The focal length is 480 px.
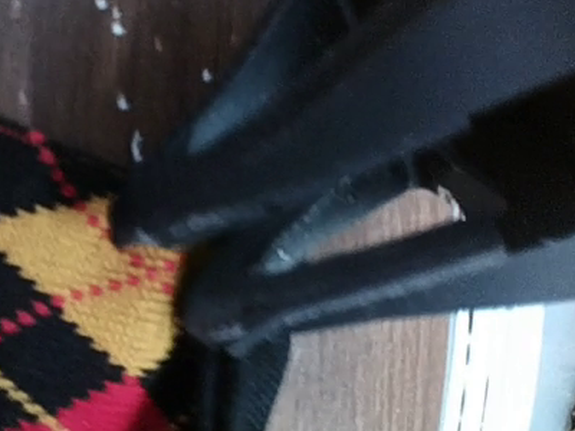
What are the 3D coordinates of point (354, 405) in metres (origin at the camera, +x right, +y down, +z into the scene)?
(0.021, 0.057, 0.139)

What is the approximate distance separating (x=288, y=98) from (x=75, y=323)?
0.164 feet

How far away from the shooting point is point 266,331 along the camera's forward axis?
0.078 metres

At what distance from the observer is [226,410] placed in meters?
0.088

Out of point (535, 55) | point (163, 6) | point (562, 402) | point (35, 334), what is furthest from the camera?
point (562, 402)

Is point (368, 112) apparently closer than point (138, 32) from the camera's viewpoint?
Yes

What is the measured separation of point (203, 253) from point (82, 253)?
24 mm

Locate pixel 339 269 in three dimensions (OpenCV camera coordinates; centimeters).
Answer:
(0.8, 0.8, 7.5)

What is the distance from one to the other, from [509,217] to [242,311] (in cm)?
4.6

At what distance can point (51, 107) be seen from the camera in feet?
0.248

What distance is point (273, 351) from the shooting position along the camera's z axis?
0.099 meters

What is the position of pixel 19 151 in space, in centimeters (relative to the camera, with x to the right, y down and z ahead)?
(-4.3, -1.1, 6.9)

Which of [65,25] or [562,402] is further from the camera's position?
[562,402]

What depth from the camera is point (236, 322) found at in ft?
0.257

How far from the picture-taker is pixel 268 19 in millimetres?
82

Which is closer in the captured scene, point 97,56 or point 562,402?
point 97,56

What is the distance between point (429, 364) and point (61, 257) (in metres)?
0.144

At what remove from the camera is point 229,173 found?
0.062 metres

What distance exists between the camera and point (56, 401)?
0.071 metres

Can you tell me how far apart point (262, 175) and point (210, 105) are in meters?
0.023

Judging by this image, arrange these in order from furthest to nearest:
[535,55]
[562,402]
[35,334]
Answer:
[562,402] > [35,334] > [535,55]

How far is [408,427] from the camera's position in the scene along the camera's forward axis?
0.164 meters

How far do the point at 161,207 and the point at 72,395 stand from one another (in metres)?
0.037
